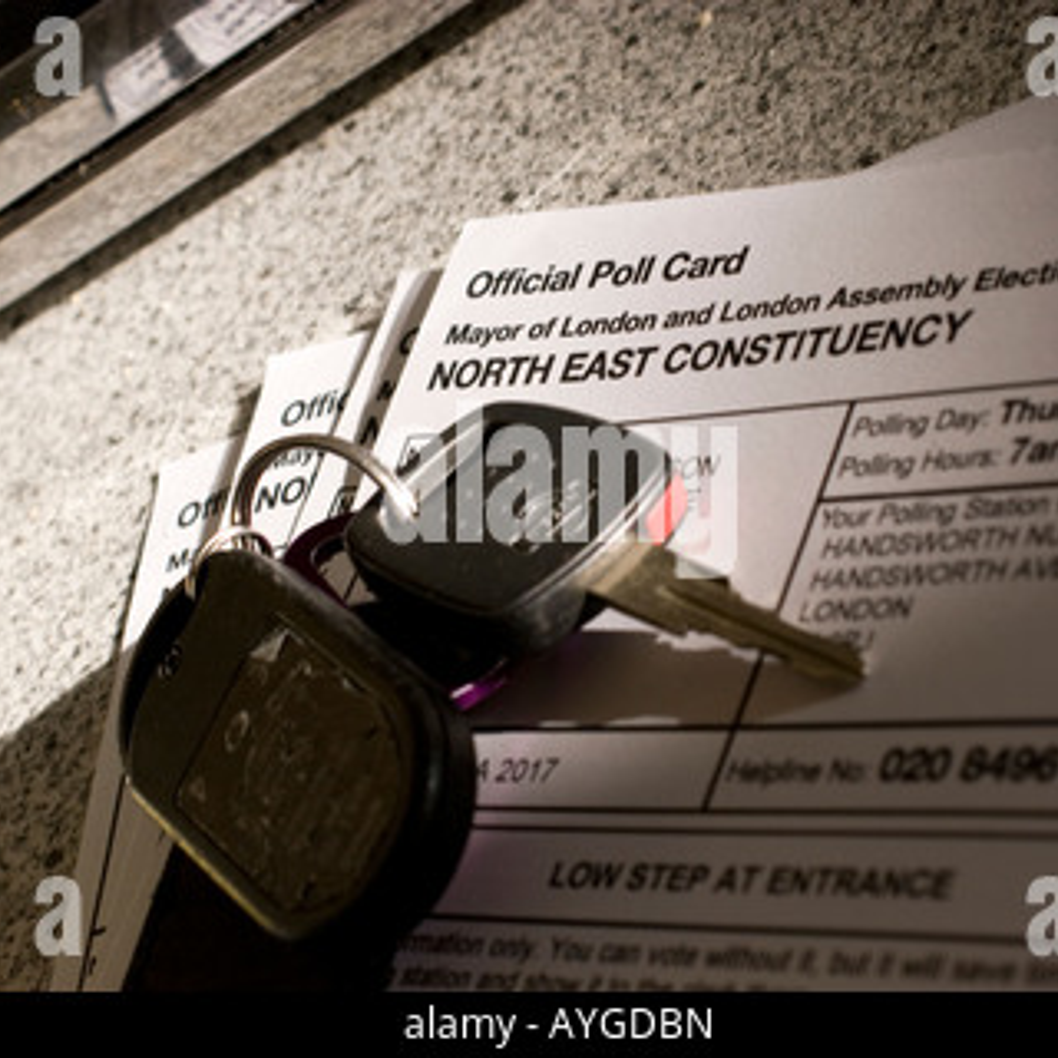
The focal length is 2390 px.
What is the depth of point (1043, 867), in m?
0.290
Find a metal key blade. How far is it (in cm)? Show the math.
Pixel: (712, 613)
Endpoints: (600, 567), (861, 672)
Span in pixels = √((861 - 600)² + (672 - 567)²) = 281 px
Real span ≈ 3.7 cm
Depth = focal length × real span / span in pixels = 2390 × 3.7 / 281 = 31.5 cm
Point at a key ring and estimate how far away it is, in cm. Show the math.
Pixel: (256, 474)
Endpoints: (193, 557), (375, 457)
Span in pixels = √((375 - 193)² + (557 - 457)²) = 208 px
Real span ≈ 3.0 cm
Depth = focal length × real span / span in pixels = 2390 × 3.0 / 208 = 34.5 cm
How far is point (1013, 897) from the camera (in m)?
0.290
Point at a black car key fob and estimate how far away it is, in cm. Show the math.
Pixel: (295, 752)
Endpoints: (170, 596), (424, 914)
Span in pixels = √((424 - 170)² + (914 - 596)²) = 407 px
Real span ≈ 5.4 cm
Depth = focal length × real span / span in pixels = 2390 × 5.4 / 407 = 31.7 cm
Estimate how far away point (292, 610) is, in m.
0.328
